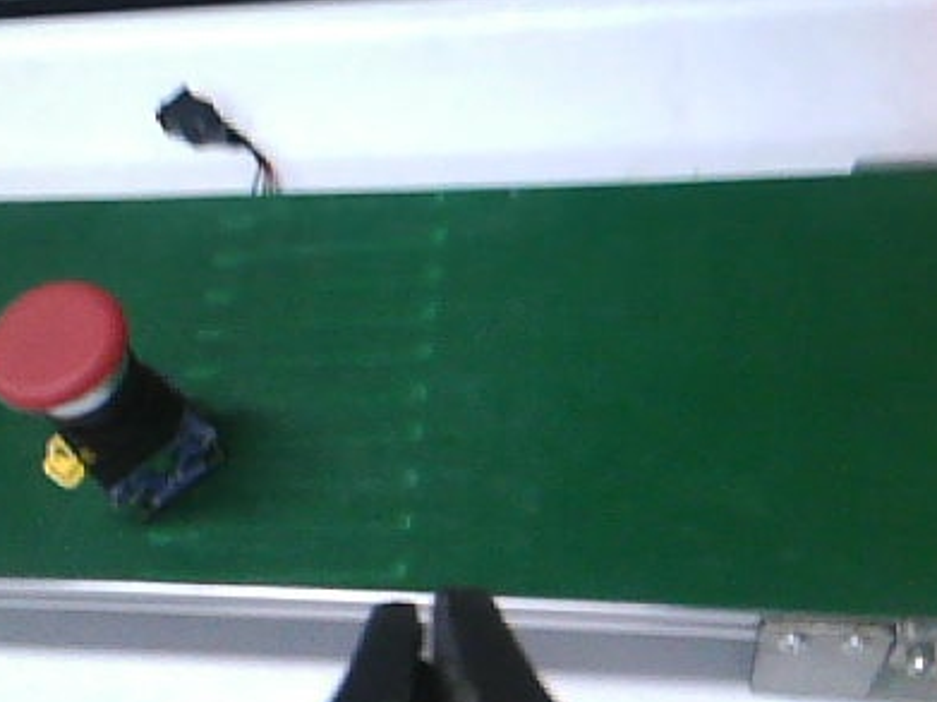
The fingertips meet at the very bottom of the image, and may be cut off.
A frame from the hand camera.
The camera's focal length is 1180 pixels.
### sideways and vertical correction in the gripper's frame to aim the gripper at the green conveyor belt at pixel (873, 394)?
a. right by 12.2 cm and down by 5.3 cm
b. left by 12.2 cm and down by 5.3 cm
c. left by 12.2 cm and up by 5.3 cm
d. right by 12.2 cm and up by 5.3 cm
a

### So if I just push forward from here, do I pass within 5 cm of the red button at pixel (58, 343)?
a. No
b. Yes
a

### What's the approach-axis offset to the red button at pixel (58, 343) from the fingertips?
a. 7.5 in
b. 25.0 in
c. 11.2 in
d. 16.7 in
a

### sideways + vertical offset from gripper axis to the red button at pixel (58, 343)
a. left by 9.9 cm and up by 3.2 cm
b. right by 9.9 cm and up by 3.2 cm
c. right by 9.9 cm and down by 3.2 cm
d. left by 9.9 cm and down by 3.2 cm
d

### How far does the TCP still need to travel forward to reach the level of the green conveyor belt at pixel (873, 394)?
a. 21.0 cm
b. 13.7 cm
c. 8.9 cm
a

